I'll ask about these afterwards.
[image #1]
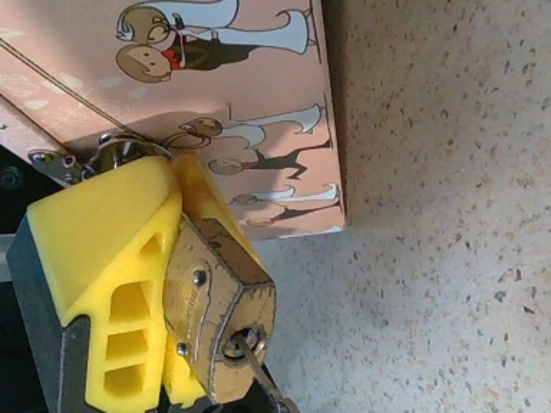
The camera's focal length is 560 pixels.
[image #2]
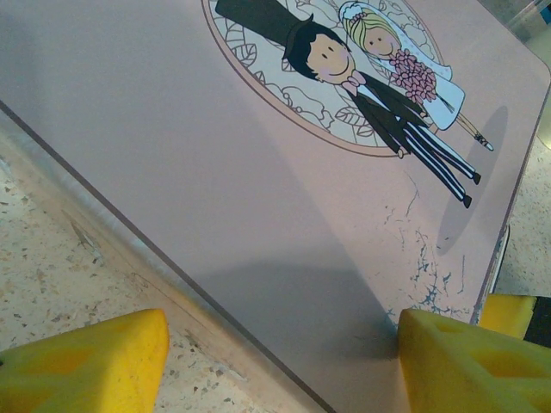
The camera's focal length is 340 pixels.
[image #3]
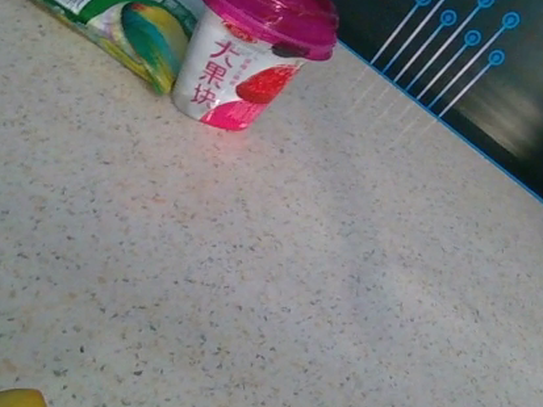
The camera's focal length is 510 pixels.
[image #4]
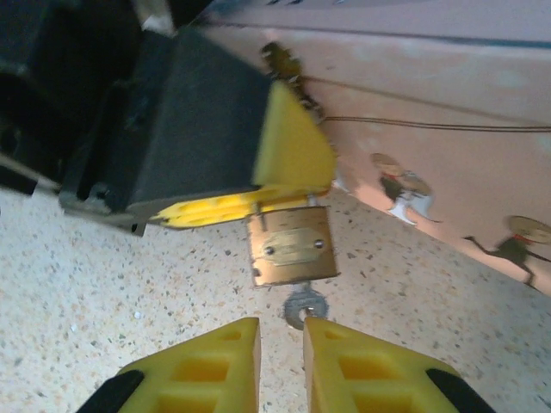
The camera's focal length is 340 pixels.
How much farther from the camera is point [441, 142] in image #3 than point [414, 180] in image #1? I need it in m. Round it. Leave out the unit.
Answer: 0.37
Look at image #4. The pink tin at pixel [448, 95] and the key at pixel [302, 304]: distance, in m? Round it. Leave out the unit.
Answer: 0.08
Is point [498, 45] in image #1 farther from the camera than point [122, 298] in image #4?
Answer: No
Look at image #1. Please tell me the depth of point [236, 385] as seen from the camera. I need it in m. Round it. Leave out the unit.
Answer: 0.12
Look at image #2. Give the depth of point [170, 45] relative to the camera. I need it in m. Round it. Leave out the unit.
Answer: 0.10
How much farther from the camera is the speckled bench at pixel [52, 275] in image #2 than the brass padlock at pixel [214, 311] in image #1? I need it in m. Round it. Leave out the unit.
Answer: 0.03
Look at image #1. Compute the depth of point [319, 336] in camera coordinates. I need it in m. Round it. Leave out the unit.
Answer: 0.29
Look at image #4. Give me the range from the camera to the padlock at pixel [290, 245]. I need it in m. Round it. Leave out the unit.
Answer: 0.12
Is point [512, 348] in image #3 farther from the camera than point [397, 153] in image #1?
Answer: Yes
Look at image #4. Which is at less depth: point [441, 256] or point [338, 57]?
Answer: point [338, 57]
